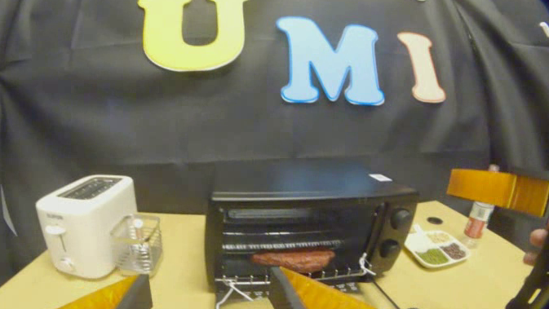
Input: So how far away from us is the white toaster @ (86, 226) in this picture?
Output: 34.9 cm
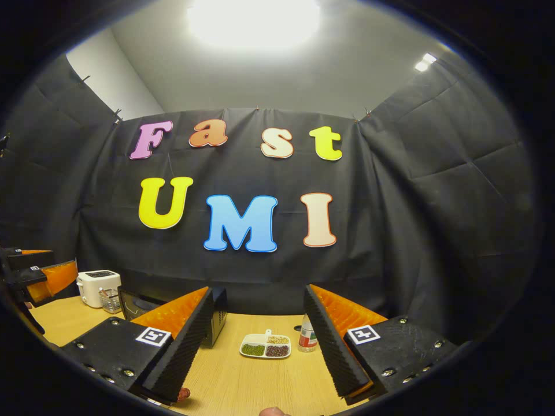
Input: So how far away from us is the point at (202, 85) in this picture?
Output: 170.4 cm
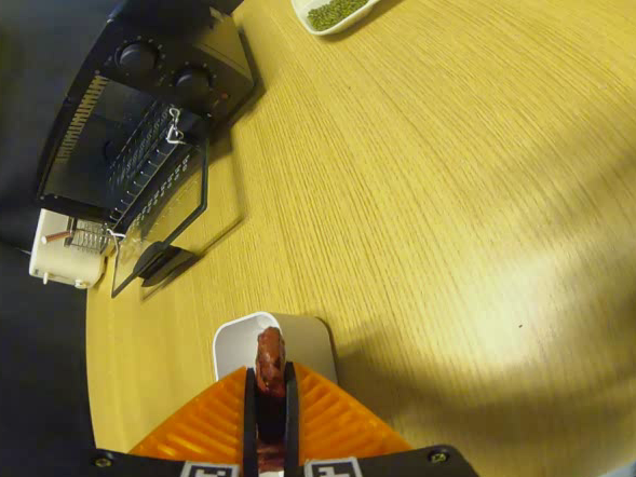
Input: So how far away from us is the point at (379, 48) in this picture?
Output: 24.4 cm
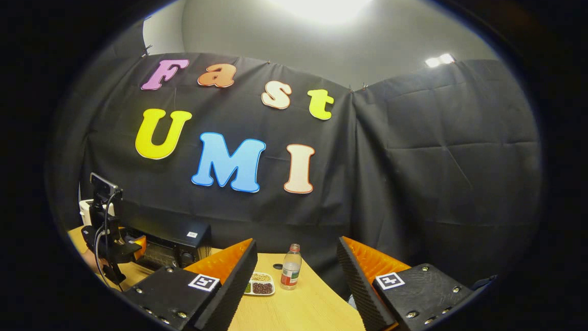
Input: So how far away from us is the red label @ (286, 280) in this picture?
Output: 41.0 cm
